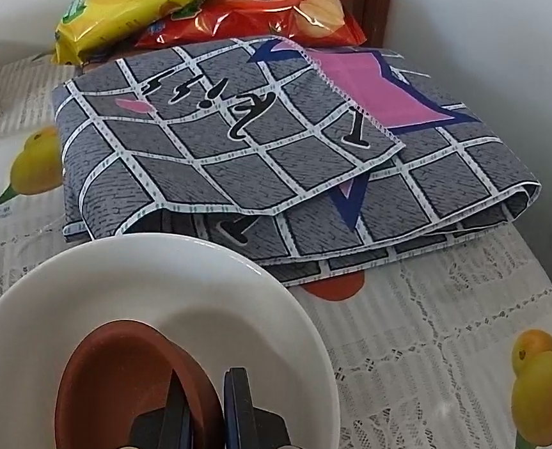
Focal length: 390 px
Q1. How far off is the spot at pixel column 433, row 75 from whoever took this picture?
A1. About 43.6 cm.

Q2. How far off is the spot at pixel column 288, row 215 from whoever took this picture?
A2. About 19.6 cm.

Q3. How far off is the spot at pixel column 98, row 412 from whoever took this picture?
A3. About 10.6 cm.

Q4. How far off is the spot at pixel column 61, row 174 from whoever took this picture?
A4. About 23.4 cm.

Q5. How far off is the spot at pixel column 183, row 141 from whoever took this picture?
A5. About 20.6 cm.

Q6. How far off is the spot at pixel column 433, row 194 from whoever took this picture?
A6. About 20.3 cm.

